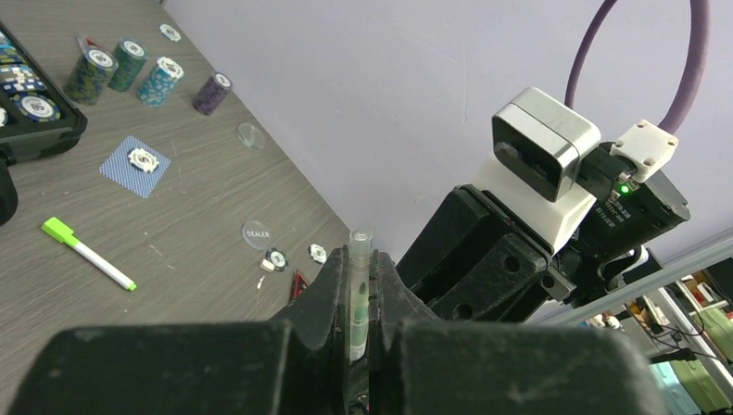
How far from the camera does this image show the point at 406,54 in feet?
2.343

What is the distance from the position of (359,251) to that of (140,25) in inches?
30.38

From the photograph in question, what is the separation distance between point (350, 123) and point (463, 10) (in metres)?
0.279

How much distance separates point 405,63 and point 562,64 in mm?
259

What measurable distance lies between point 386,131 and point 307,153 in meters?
0.176

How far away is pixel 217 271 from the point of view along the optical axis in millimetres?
526

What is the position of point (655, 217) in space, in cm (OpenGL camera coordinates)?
(16.1, -0.5, -22.2)

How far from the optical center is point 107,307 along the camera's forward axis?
400 millimetres

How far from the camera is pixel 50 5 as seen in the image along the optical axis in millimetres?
576

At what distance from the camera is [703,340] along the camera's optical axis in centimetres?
79.0

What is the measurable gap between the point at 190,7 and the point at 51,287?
646 mm

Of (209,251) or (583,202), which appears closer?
(583,202)

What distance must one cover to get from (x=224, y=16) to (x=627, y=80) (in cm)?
73.3

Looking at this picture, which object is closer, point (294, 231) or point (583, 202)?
point (583, 202)

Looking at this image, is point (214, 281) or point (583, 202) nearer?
point (583, 202)

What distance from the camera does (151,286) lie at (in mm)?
448

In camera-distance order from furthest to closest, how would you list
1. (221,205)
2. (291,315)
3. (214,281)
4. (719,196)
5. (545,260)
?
(719,196), (221,205), (214,281), (545,260), (291,315)

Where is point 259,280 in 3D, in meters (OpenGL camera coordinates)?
(-0.153, -0.104, -0.571)

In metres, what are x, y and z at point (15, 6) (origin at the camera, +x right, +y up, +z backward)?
(-0.468, 0.268, -0.528)

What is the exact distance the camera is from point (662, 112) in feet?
2.060

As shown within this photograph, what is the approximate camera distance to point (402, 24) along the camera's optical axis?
0.700 metres

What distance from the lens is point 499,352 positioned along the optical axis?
33 millimetres

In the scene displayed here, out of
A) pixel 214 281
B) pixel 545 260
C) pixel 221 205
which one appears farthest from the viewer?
pixel 221 205
